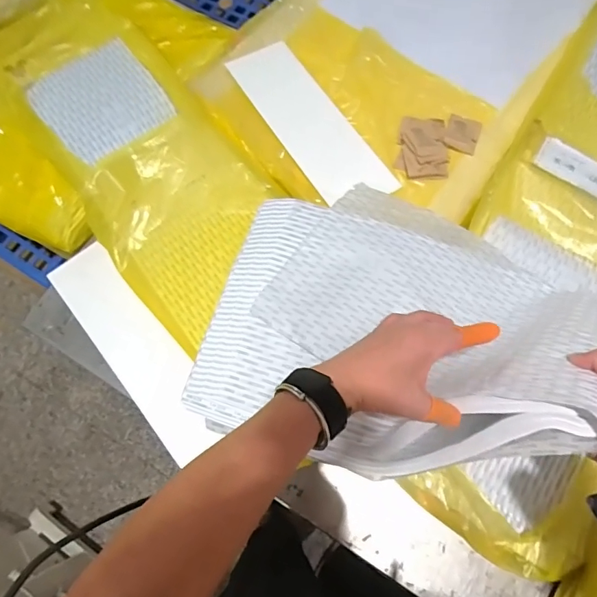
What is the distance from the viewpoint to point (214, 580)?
0.913 feet

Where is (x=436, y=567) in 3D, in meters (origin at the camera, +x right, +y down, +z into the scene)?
(0.164, 0.321, 0.542)

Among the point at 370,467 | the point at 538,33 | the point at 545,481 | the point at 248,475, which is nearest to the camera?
the point at 248,475

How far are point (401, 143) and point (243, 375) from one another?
0.428 meters

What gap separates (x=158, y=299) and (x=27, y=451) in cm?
110.9

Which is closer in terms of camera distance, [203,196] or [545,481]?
[545,481]

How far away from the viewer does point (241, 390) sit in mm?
526

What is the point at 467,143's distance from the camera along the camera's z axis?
69.5 cm

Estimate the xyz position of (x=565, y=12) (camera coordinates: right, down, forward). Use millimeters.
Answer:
(473, -507, 806)

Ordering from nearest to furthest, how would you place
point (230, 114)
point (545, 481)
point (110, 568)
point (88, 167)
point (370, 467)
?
point (110, 568), point (370, 467), point (545, 481), point (88, 167), point (230, 114)

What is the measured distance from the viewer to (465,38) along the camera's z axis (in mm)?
849

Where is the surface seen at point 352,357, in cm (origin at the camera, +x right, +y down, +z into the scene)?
(4.6, 5.1, 38.7)

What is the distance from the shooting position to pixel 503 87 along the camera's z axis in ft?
2.908

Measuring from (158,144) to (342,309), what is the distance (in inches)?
14.45

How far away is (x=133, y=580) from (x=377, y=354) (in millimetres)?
236

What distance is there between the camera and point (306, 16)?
0.771m

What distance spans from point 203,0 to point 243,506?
3.326 ft

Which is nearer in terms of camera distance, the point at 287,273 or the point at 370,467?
the point at 370,467

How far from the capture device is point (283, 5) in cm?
78.4

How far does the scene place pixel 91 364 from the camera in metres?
0.650

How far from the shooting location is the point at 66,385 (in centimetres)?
139.8

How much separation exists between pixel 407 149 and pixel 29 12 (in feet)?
2.284

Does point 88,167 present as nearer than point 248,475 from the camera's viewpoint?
No
